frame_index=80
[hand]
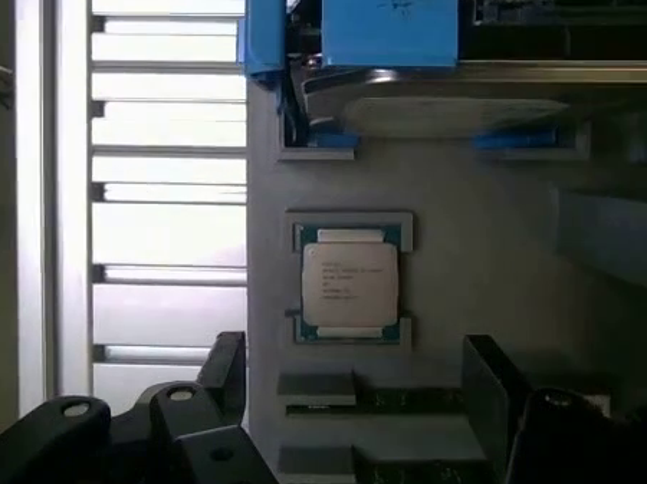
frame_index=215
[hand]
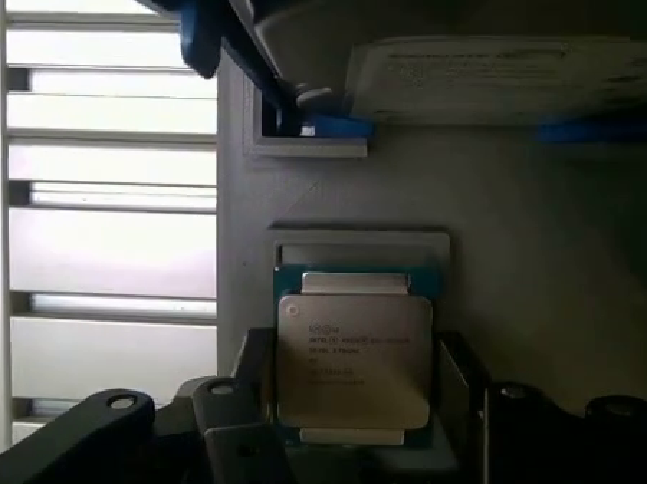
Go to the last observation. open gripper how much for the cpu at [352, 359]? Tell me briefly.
The cpu at [352, 359]: about 0.038 m.
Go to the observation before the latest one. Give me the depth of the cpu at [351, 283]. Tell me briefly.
Looks like 0.252 m.
